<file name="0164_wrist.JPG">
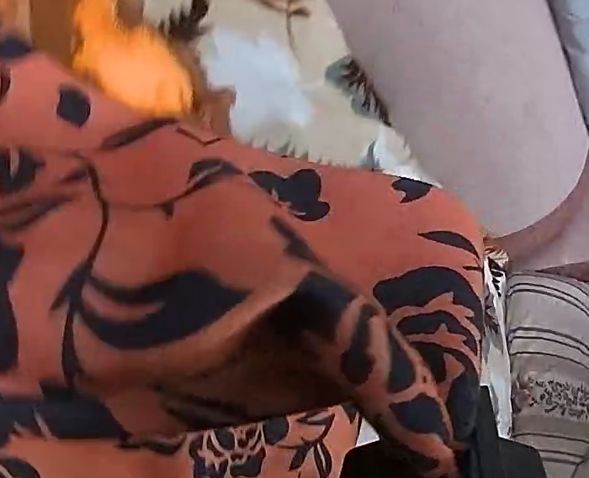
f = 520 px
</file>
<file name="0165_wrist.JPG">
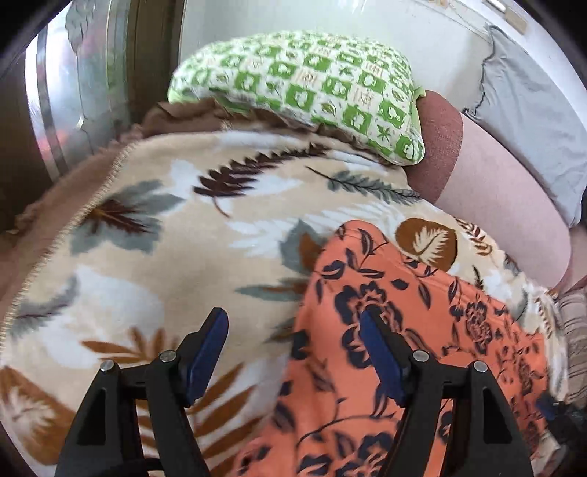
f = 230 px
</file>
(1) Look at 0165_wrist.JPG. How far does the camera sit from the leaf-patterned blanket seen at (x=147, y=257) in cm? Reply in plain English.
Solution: It's roughly 18.5cm from the lens.
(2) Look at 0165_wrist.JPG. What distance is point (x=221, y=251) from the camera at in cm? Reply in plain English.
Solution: It's roughly 20.7cm from the lens.
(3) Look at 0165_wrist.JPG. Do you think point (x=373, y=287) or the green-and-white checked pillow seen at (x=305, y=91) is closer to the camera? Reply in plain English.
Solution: Point (x=373, y=287), I think.
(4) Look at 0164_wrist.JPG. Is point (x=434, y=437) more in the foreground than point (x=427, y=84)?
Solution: yes
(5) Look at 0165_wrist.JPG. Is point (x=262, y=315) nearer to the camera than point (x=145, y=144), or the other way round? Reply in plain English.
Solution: Point (x=262, y=315).
